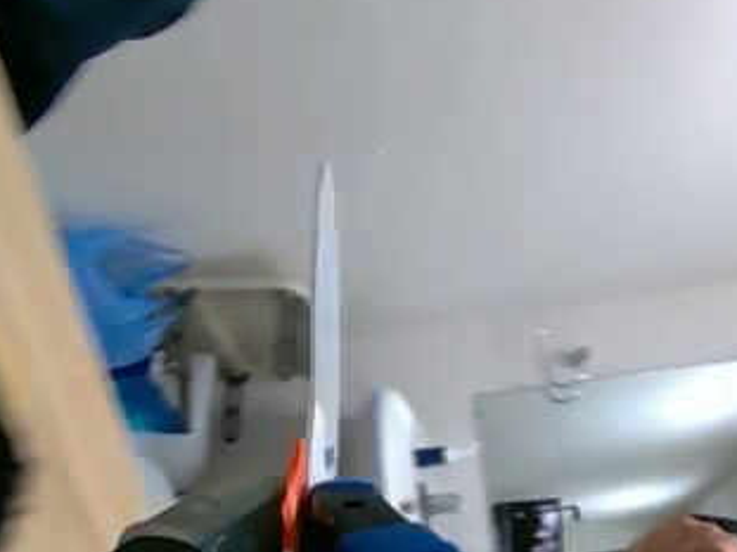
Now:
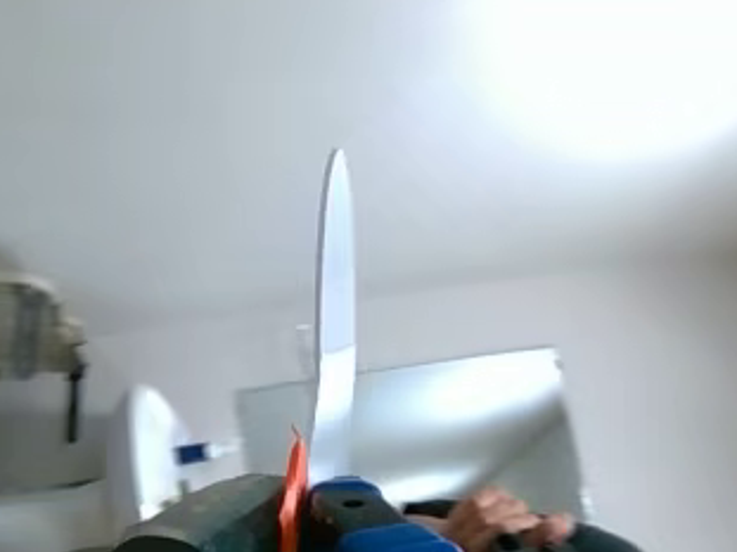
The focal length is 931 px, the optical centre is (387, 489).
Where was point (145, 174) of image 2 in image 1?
[407, 181]
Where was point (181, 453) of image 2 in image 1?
[418, 456]
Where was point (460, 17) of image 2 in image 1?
out of view
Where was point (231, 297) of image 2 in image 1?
[474, 301]
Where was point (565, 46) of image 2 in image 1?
out of view
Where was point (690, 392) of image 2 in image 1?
out of view
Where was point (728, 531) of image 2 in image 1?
out of view
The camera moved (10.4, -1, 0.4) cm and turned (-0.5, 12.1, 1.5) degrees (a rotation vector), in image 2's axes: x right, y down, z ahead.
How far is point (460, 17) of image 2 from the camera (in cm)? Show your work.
Match in image 1: out of view, so can't triangulate
Estimated depth: about 141.1 cm
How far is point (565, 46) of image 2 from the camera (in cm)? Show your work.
Match in image 1: out of view, so can't triangulate
Estimated depth: about 150.2 cm
